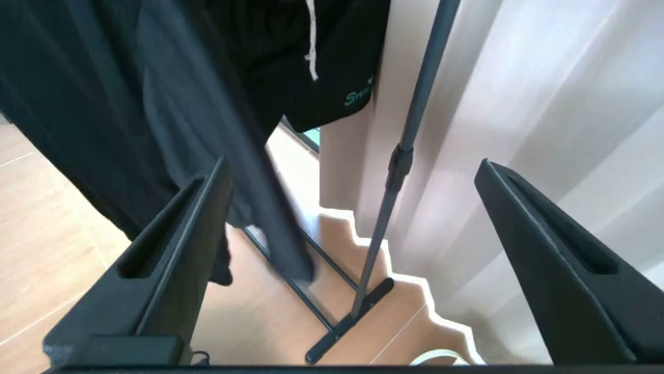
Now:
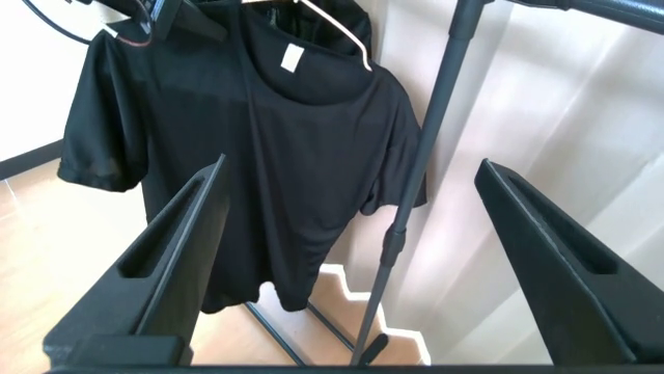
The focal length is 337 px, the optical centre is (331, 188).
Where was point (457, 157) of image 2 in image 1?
[473, 85]
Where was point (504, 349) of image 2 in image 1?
[509, 293]
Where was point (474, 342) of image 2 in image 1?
[479, 286]
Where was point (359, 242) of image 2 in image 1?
[369, 186]
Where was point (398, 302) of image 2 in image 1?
[406, 247]
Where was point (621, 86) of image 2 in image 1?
out of view
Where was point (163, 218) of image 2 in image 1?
on the gripper
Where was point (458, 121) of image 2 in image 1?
[476, 42]
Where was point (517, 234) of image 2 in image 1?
on the gripper
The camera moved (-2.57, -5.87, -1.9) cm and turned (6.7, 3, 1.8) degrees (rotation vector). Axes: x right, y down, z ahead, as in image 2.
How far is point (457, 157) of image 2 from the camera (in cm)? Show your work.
In image 1: (473, 85)
Lens distortion: small
Corrected for the turn = (473, 85) rotated by (-6.7, -3, -1.8) degrees = (446, 124)
Disparity in y = 124 - 157 = -33 px
Pixels from centre = 124 - 188 = -64 px
Depth = (focal length · move down - pixels from centre · move ahead) / disparity = (337 · (-5.87) - (-64) · (-1.9)) / (-33) = (-1978.19 - 121.6) / (-33) = -2099.79 / (-33) = 63.6 cm
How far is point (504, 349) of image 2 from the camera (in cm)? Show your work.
In image 1: (509, 293)
Lens distortion: small
Corrected for the turn = (509, 293) rotated by (-6.7, -3, -1.8) degrees = (498, 329)
Disparity in y = 329 - 349 = -20 px
Pixels from centre = 329 - 188 = 141 px
Depth = (focal length · move down - pixels from centre · move ahead) / disparity = (337 · (-5.87) - 141 · (-1.9)) / (-20) = (-1978.19 - (-267.9)) / (-20) = -1710.29 / (-20) = 85.5 cm
